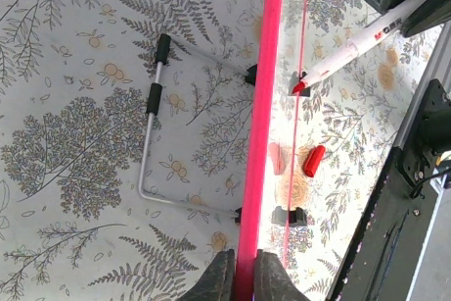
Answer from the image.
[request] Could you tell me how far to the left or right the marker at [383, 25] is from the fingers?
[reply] 6.2cm to the right
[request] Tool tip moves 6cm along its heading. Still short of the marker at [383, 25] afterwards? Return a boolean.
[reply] true
